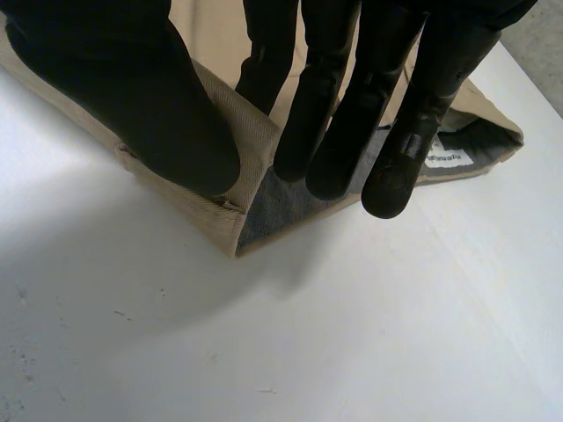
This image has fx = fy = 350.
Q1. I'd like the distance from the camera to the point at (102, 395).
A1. Estimated at 110 mm.

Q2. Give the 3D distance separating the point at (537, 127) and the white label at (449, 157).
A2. It comes to 308 mm.

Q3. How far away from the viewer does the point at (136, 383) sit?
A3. I'd estimate 116 mm.

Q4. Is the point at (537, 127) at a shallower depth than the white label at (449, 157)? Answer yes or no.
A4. No

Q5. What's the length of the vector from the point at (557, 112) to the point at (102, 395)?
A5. approx 758 mm

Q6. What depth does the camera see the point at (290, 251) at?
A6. I'd say 173 mm.

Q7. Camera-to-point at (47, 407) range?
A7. Around 103 mm.

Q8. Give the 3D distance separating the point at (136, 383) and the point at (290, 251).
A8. Around 87 mm, point to point.

